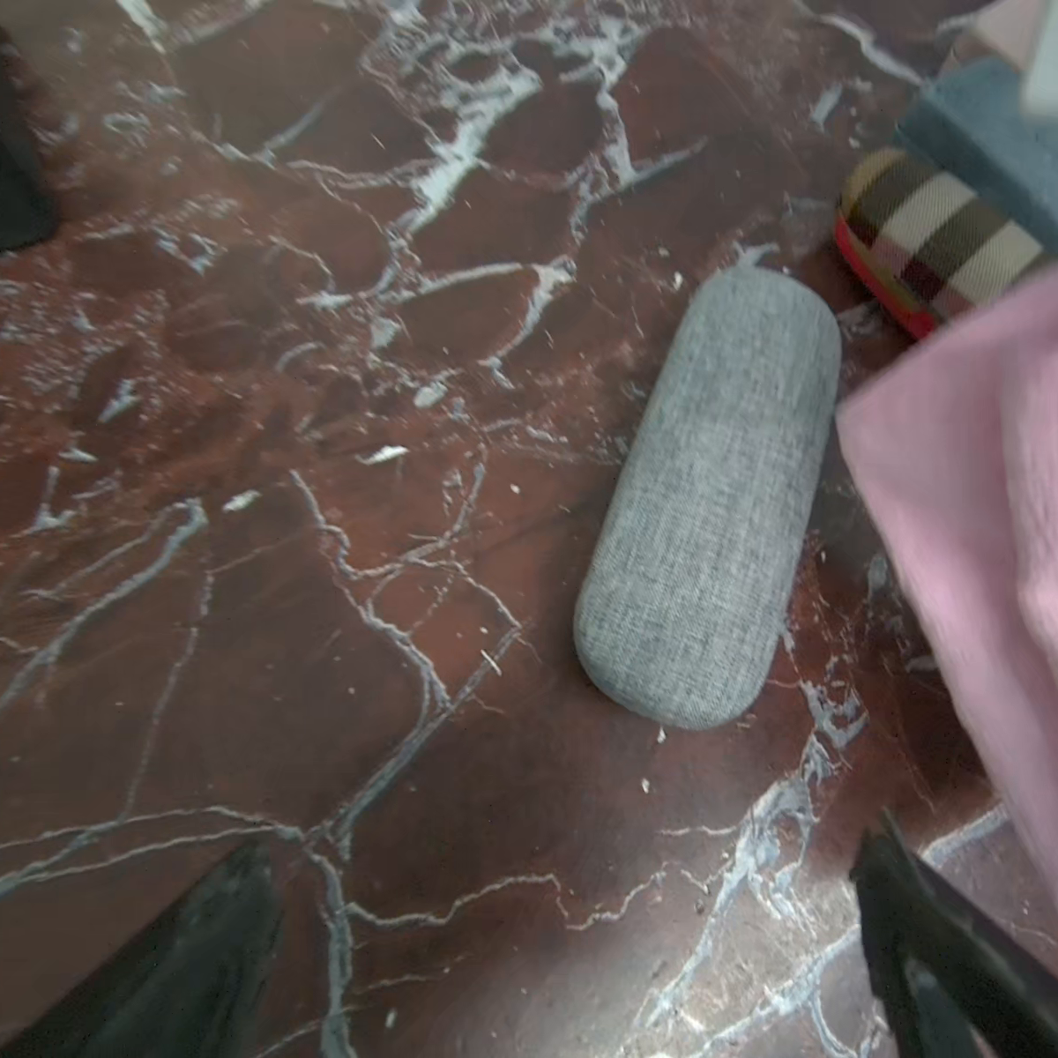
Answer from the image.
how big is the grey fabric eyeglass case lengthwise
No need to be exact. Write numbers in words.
Sixteen centimetres.
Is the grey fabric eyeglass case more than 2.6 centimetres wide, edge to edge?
Yep.
